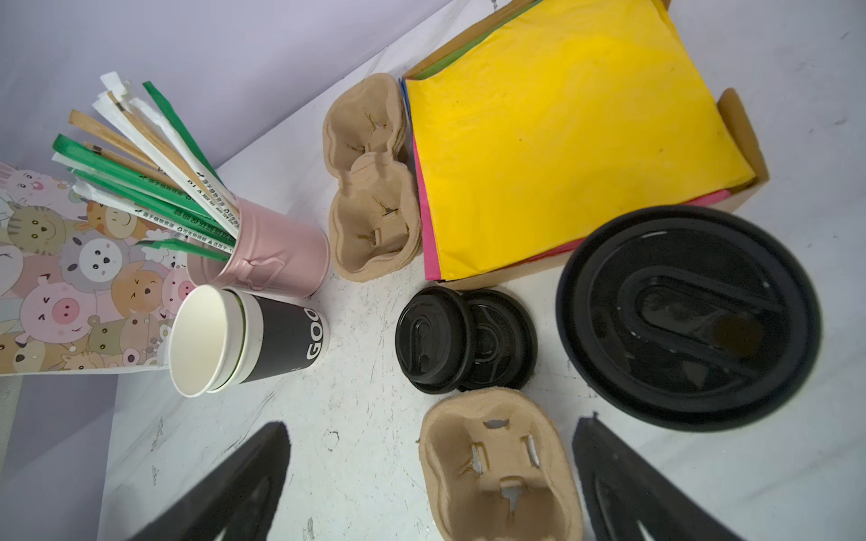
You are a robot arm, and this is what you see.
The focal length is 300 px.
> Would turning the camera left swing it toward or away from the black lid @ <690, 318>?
away from
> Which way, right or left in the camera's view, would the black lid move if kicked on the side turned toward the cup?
right
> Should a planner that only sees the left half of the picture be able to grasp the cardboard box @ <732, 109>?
no
